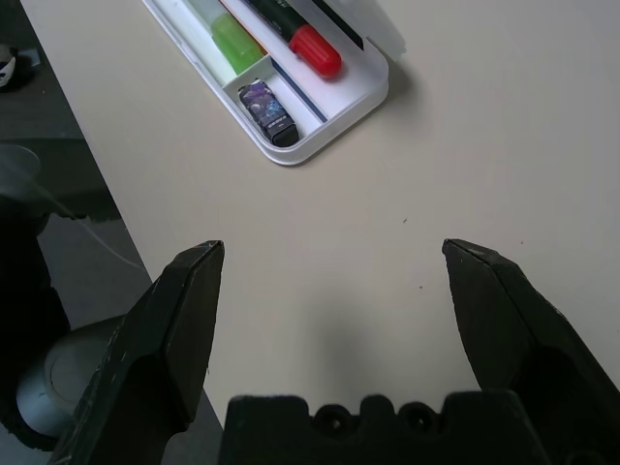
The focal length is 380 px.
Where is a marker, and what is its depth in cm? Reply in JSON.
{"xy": [302, 38], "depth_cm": 22.6}
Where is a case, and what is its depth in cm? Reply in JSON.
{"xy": [324, 107], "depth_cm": 22.5}
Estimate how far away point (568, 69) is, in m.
0.214
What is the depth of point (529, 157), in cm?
20.4
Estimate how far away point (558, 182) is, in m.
0.199
